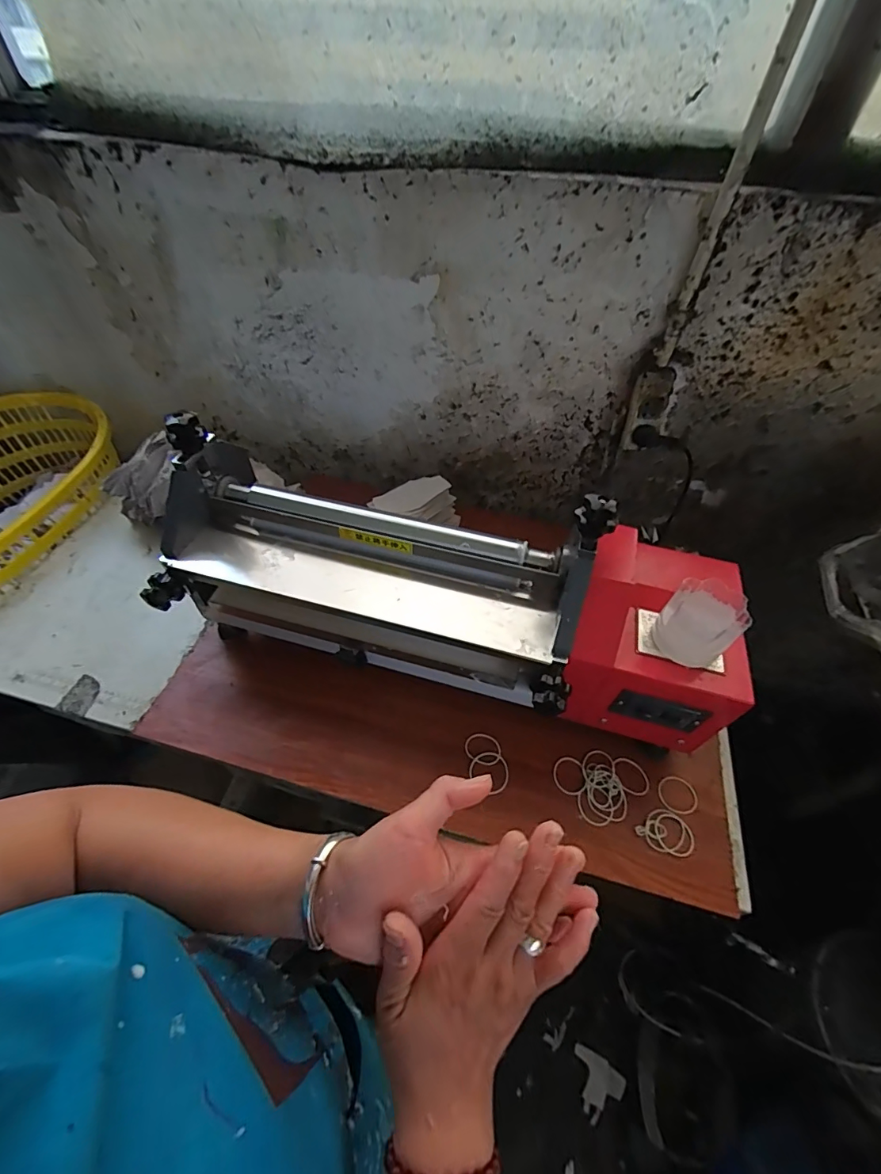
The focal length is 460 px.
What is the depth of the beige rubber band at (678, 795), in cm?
60.9
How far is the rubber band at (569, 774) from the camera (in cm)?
62.6
